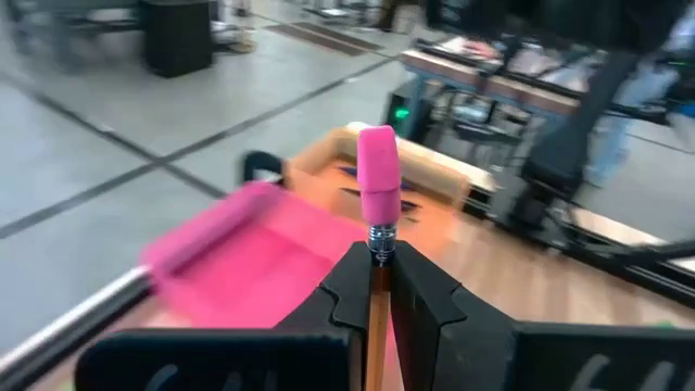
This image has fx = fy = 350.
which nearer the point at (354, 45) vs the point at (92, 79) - The point at (92, 79).
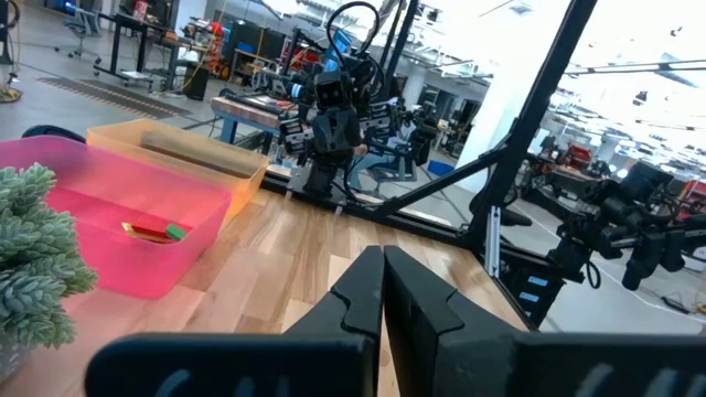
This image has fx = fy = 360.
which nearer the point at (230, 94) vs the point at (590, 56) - The point at (230, 94).
